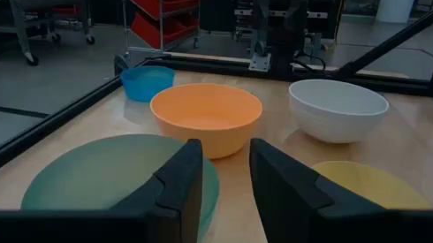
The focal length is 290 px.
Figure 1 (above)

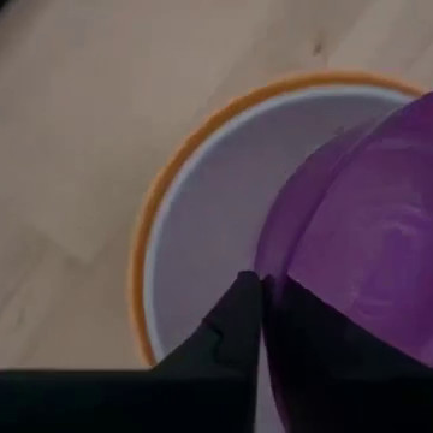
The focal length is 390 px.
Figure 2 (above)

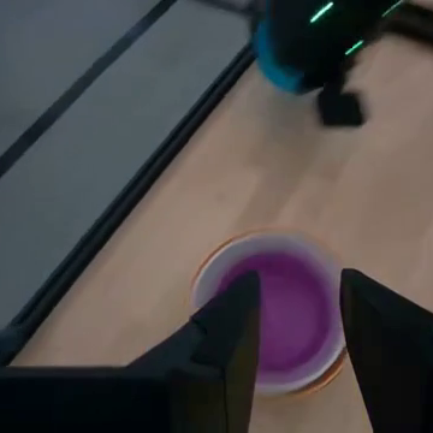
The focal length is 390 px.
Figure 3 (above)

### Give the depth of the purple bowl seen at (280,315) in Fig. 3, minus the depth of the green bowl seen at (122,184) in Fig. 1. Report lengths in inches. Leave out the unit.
3.5

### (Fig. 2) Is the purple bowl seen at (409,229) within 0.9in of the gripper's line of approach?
No.

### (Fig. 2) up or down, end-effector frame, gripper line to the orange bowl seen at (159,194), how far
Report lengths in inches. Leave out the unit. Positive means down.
-0.5

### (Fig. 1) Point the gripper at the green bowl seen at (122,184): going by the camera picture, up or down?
down

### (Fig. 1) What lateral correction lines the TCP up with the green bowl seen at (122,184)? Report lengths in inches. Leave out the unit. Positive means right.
-4.0

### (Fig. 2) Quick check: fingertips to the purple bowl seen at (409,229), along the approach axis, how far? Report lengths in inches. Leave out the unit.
1.1

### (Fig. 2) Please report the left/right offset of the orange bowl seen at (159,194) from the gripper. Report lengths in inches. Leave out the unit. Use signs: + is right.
-1.5

